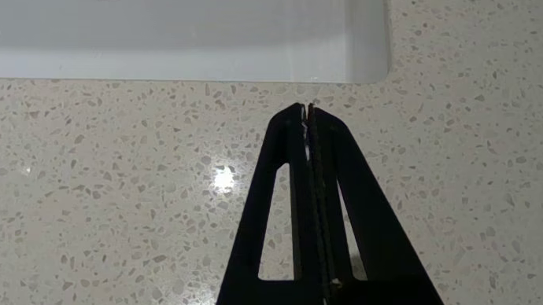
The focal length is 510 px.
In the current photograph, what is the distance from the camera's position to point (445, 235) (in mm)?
181

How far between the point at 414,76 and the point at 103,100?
136mm

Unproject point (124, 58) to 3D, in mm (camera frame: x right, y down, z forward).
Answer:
(-119, -76, 407)

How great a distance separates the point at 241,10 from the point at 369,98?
0.226m

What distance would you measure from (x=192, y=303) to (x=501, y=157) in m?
0.128

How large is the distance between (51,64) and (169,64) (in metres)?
0.101

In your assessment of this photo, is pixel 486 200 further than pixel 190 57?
No

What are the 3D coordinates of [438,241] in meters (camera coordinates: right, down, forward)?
(0.059, 0.031, 0.179)

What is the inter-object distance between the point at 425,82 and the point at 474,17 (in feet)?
0.158

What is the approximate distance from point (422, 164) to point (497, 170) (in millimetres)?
28

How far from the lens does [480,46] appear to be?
230 millimetres

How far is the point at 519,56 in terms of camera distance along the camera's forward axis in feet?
0.736

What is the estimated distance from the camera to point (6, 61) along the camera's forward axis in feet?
1.367

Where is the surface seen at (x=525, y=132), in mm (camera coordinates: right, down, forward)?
(101, -8, 201)

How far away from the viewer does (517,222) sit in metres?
0.182

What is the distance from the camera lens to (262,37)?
0.396m

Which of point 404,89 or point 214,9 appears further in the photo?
point 214,9

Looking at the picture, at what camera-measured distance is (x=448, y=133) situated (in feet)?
0.674

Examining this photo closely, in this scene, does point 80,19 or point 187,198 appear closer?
point 187,198

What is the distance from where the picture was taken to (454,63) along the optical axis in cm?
22.6

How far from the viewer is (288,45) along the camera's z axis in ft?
1.263
